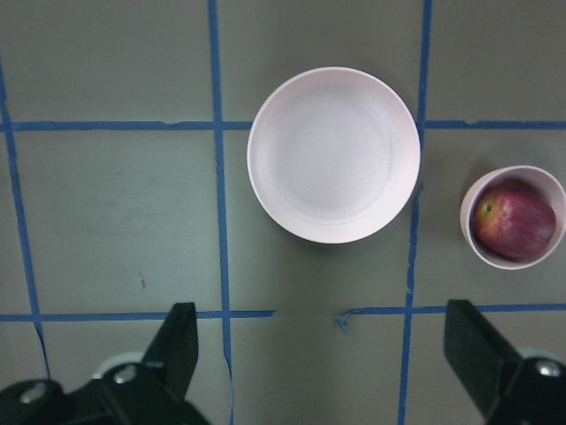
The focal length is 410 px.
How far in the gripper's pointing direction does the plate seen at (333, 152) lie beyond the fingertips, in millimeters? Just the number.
351
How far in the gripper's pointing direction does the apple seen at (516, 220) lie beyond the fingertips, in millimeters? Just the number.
301
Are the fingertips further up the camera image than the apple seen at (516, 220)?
no
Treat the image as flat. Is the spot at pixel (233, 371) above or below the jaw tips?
below
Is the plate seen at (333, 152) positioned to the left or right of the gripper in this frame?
right
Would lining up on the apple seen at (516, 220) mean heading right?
yes
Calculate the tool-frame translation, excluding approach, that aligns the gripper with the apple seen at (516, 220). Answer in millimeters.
right 231, down 34
